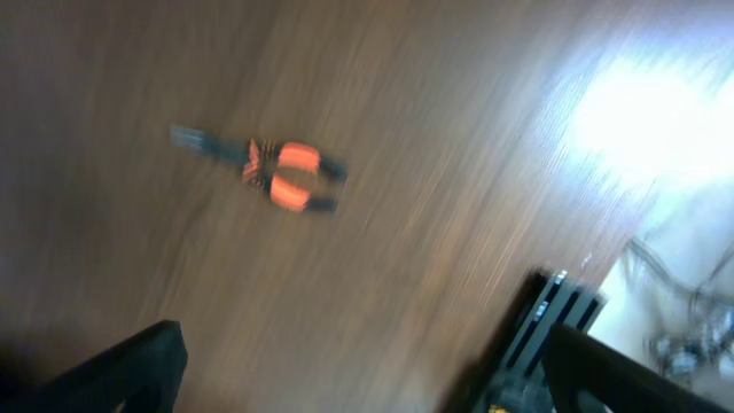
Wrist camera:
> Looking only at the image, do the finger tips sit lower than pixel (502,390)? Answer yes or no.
no
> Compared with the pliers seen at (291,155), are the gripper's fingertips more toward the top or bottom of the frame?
bottom
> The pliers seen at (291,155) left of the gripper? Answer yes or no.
yes
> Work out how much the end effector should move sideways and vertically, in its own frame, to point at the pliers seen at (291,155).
left by 6.9 cm; down by 3.1 cm
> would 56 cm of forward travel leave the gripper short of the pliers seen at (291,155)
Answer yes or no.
no
